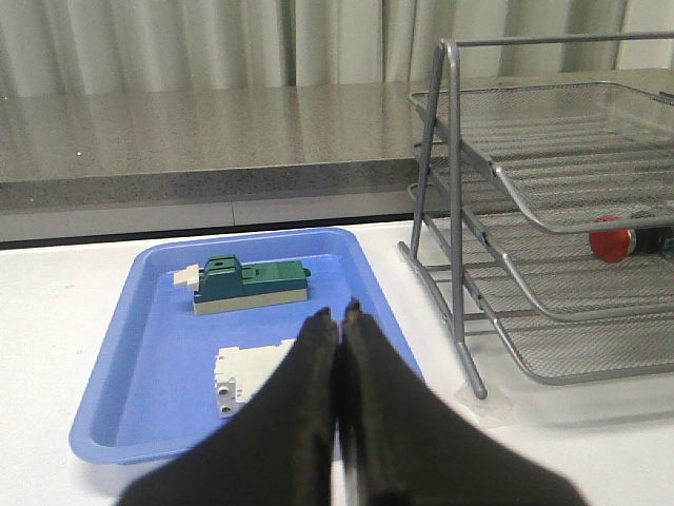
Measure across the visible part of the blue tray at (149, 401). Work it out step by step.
Actual span ≈ 27.4 cm
Edges: (91, 375), (376, 281)
Apparent span = sqrt((376 - 91)^2 + (375 - 281)^2) = 300 px
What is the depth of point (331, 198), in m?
0.73
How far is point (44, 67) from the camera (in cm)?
117.1
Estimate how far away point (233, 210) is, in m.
0.72
